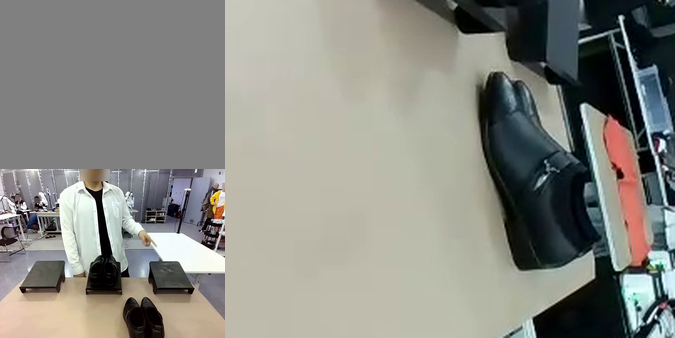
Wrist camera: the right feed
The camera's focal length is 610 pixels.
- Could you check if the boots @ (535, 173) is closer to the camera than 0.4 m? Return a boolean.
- false
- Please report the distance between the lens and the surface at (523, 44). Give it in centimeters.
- About 97.5 cm.
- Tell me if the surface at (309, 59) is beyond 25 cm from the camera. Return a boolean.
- true
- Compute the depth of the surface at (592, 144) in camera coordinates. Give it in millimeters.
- It's roughly 2091 mm from the lens.
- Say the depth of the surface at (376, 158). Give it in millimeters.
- It's roughly 532 mm from the lens.
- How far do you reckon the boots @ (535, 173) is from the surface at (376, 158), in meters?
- They're about 0.286 m apart.
